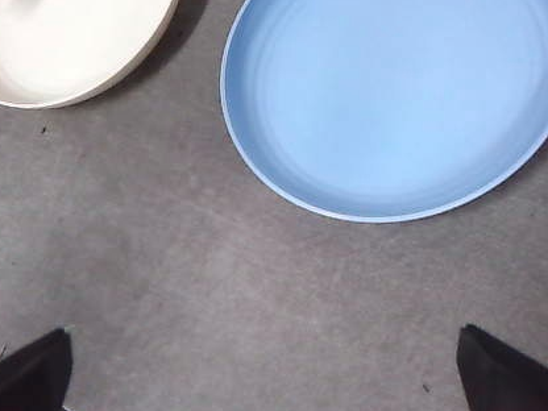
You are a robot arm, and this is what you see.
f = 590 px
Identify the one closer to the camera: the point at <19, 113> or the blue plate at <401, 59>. blue plate at <401, 59>
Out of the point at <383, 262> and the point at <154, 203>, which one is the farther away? point at <154, 203>
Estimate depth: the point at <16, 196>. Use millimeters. 423
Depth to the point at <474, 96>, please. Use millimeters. 341
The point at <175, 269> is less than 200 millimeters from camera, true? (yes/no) No.
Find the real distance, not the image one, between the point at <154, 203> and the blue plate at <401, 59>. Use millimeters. 179
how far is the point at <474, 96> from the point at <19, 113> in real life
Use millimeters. 325
